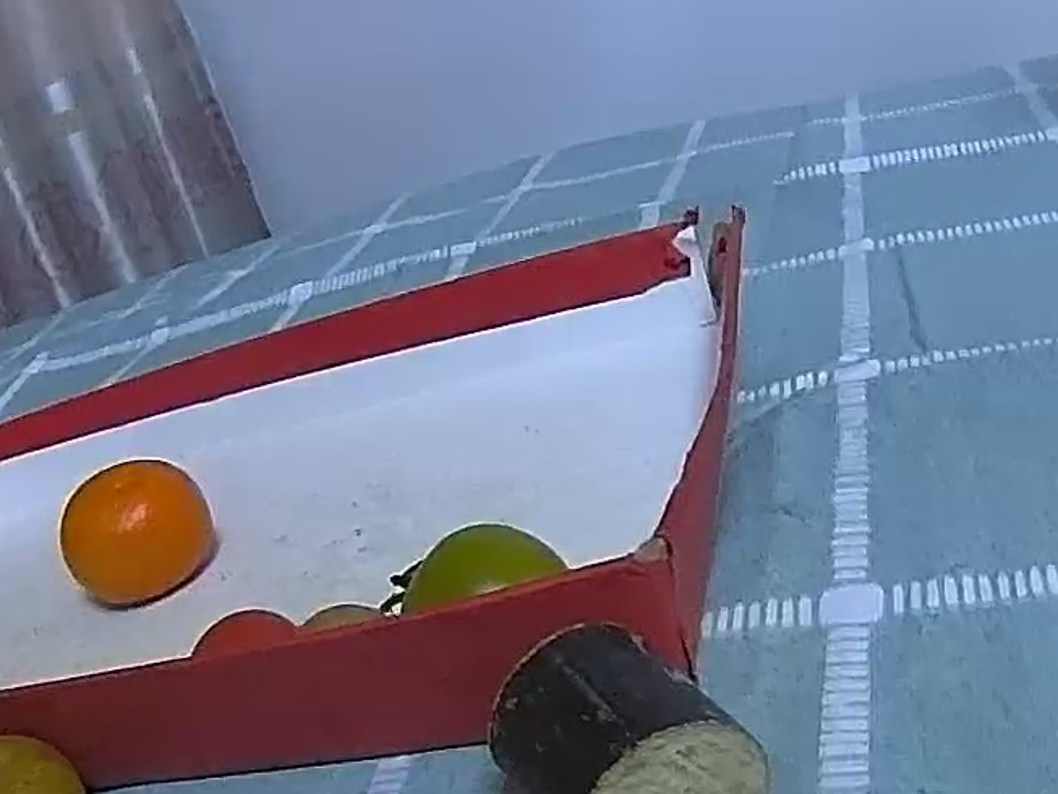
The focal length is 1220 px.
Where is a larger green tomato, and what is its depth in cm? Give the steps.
Pixel: (483, 563)
Endpoints: (410, 579), (542, 542)
Apparent size = sqrt((542 - 410)**2 + (579 - 542)**2) = 137 px
Real size ~ 2.7 cm
Depth = focal length * real size / apparent size = 1220 * 2.7 / 137 = 24.0 cm
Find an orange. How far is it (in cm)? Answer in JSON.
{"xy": [135, 530], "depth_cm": 31.5}
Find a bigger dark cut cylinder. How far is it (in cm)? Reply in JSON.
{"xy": [629, 786], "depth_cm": 17.3}
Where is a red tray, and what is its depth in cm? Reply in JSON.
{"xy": [221, 729], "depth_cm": 23.6}
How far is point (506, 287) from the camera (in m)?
0.38
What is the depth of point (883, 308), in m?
0.35
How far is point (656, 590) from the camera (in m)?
0.21
